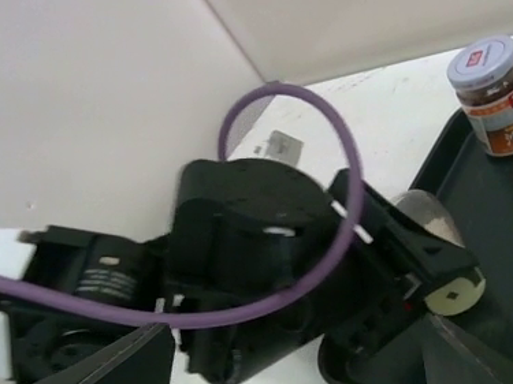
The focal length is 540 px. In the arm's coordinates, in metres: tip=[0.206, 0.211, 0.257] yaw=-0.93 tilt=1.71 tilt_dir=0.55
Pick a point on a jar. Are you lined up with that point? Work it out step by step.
Jar: pixel (486, 73)
Going straight down, the gripper lands: below the image
Offset right in the image ≈ 0.093 m
Offset up in the image ≈ 0.342 m
Image right, in the arm's axes = (cos(yaw), sin(yaw)) = (cos(-0.93), sin(-0.93)) = (0.598, -0.802)
Image up, in the arm's axes = (-sin(yaw), cos(yaw)) = (0.802, 0.598)
Move = offset right * image right + offset up * image up = 0.093 * (0.598, -0.802) + 0.342 * (0.802, 0.598) = (0.330, 0.130) m
Target = tip + move = (0.206, 0.211) + (0.330, 0.130) = (0.536, 0.341) m
Length of the move = sqrt(0.330^2 + 0.130^2) = 0.355 m
Lined up (within 0.02 m)? 0.355 >= 0.02, so no
